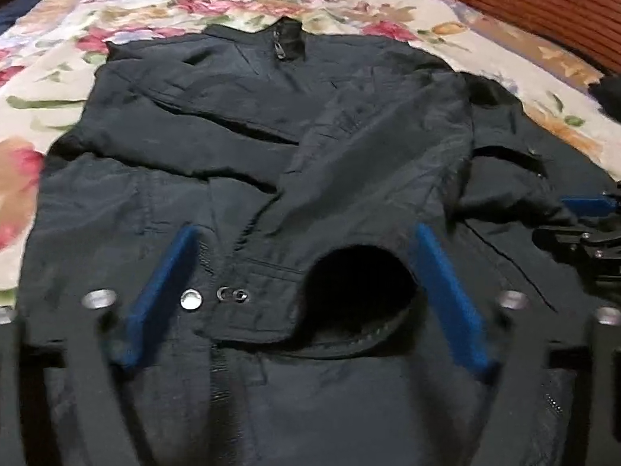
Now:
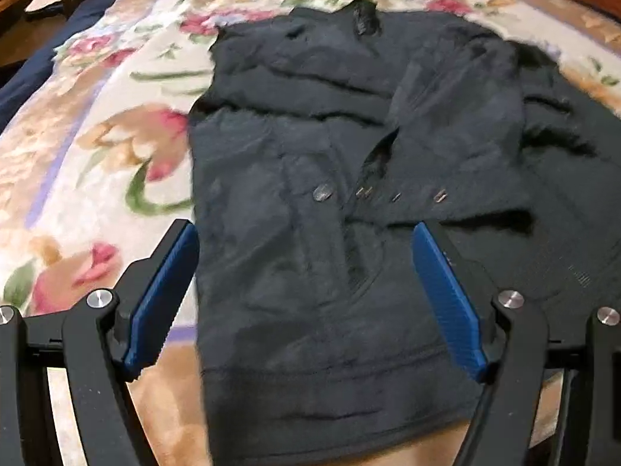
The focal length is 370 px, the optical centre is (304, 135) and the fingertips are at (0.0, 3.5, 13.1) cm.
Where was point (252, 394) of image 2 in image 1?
out of view
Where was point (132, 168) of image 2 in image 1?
out of view
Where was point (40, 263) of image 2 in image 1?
out of view
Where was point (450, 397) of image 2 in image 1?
out of view
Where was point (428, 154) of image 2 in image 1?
[325, 230]
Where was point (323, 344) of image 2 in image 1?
out of view
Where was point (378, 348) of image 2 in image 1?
out of view
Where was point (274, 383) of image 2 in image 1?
out of view
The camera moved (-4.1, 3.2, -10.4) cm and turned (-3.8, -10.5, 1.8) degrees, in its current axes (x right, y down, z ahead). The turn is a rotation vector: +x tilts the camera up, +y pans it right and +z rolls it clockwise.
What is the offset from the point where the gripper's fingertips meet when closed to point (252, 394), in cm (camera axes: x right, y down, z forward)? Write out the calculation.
Match in image 1: out of view, so can't triangulate
Depth ≈ 14.5 cm
Right of the camera ≈ -2.5 cm
Down from the camera ≈ 12.5 cm
From the fingertips = (right, down, depth) - fingertips = (-2.5, 12.5, 14.5) - (0.0, 3.5, 13.1) = (-2.5, 9.0, 1.4) cm
Between the fingers? no
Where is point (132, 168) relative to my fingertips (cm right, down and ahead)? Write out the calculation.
Match in image 1: out of view, so can't triangulate
Depth ≈ 33.9 cm
Right of the camera ≈ -17.1 cm
Down from the camera ≈ 3.3 cm
From the fingertips = (right, down, depth) - fingertips = (-17.1, 3.3, 33.9) - (0.0, 3.5, 13.1) = (-17.1, -0.2, 20.8) cm
Between the fingers? no
